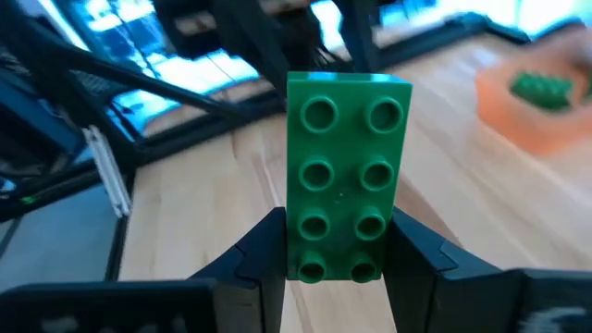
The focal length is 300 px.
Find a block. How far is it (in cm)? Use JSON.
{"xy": [348, 107], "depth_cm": 7.8}
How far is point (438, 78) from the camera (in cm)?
52.6
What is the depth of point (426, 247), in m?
0.072
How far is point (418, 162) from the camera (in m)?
0.406
